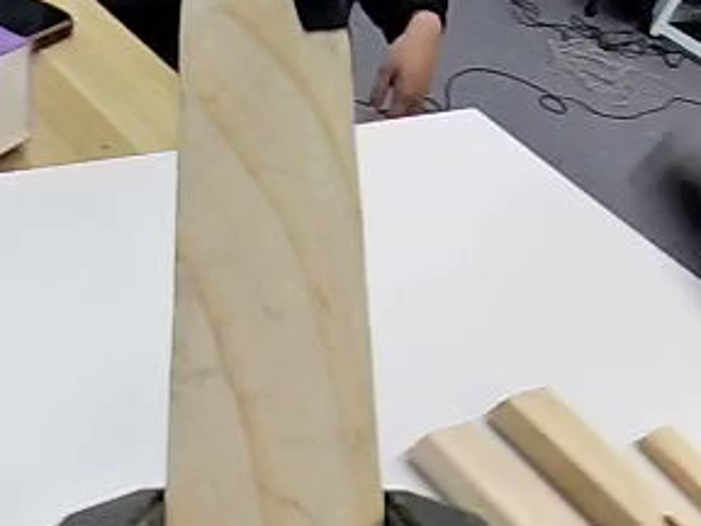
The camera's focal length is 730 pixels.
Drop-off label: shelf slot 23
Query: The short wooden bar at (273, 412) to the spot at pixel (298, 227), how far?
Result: 2.8 cm.
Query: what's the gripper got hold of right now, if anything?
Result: a light wooden plank
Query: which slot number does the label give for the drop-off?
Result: slot 23
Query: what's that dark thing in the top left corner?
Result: It looks like a smartphone lying flat.
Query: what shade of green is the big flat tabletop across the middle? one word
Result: White
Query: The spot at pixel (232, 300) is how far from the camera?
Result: 10.2 cm.
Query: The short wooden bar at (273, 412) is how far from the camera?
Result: 9.3 cm.
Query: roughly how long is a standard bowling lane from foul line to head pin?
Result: It's 60 feet, or about 18.3 m.
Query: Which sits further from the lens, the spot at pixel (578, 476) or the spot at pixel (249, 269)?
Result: The spot at pixel (578, 476).
